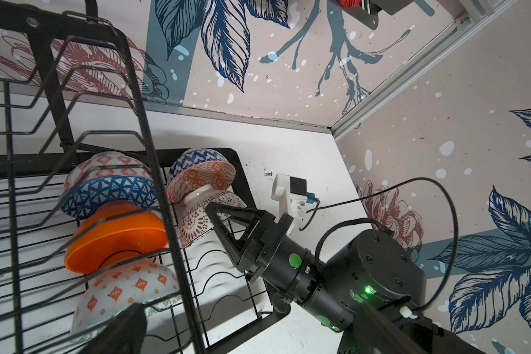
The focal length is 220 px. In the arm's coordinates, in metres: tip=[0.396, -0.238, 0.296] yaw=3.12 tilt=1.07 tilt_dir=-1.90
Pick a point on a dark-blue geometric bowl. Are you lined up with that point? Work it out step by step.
Dark-blue geometric bowl: at (108, 199)
Going straight down, the gripper lands at: (149, 320)
Gap right in the image ≈ -0.084 m
Gap up in the image ≈ 0.121 m
Image right, in the arm's axes = (cos(yaw), sin(yaw)) = (cos(3.12), sin(3.12)) = (-1.000, 0.022)
Image up, in the arm's axes = (-sin(yaw), cos(yaw)) = (-0.022, -1.000)
Move = gap right × image right + gap up × image up = -0.084 × (-1.000, 0.022) + 0.121 × (-0.022, -1.000) = (0.081, -0.123) m
New position = tip + move = (0.396, -0.238) + (0.081, -0.123) = (0.477, -0.361) m
Distance to move = √(0.081² + (-0.123)²) = 0.147 m
Lined up (within 0.02 m)? 0.147 ≥ 0.02, so no
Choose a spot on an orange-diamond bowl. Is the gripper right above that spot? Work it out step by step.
Orange-diamond bowl: at (127, 287)
Going straight down, the gripper lands at: (149, 320)
Gap right in the image ≈ -0.041 m
Gap up in the image ≈ 0.026 m
Image right, in the arm's axes = (cos(yaw), sin(yaw)) = (cos(3.12), sin(3.12)) = (-1.000, 0.022)
Image up, in the arm's axes = (-sin(yaw), cos(yaw)) = (-0.022, -1.000)
Move = gap right × image right + gap up × image up = -0.041 × (-1.000, 0.022) + 0.026 × (-0.022, -1.000) = (0.040, -0.027) m
New position = tip + move = (0.396, -0.238) + (0.040, -0.027) = (0.436, -0.265) m
Distance to move = √(0.040² + (-0.027)²) = 0.048 m
Lined up (within 0.02 m)? 0.048 ≥ 0.02, so no
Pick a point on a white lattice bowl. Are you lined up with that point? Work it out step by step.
White lattice bowl: at (198, 221)
Going straight down, the gripper lands at: (149, 320)
Gap right in the image ≈ 0.025 m
Gap up in the image ≈ 0.108 m
Image right, in the arm's axes = (cos(yaw), sin(yaw)) = (cos(3.12), sin(3.12)) = (-1.000, 0.022)
Image up, in the arm's axes = (-sin(yaw), cos(yaw)) = (-0.022, -1.000)
Move = gap right × image right + gap up × image up = 0.025 × (-1.000, 0.022) + 0.108 × (-0.022, -1.000) = (-0.027, -0.107) m
New position = tip + move = (0.396, -0.238) + (-0.027, -0.107) = (0.369, -0.345) m
Distance to move = √((-0.027)² + (-0.107)²) = 0.110 m
Lined up (within 0.02 m)? 0.110 ≥ 0.02, so no
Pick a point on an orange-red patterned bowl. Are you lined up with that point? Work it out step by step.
Orange-red patterned bowl: at (204, 180)
Going straight down, the gripper lands at: (149, 320)
Gap right in the image ≈ 0.040 m
Gap up in the image ≈ 0.191 m
Image right, in the arm's axes = (cos(yaw), sin(yaw)) = (cos(3.12), sin(3.12)) = (-1.000, 0.022)
Image up, in the arm's axes = (-sin(yaw), cos(yaw)) = (-0.022, -1.000)
Move = gap right × image right + gap up × image up = 0.040 × (-1.000, 0.022) + 0.191 × (-0.022, -1.000) = (-0.044, -0.190) m
New position = tip + move = (0.396, -0.238) + (-0.044, -0.190) = (0.352, -0.428) m
Distance to move = √((-0.044)² + (-0.190)²) = 0.195 m
Lined up (within 0.02 m)? 0.195 ≥ 0.02, so no
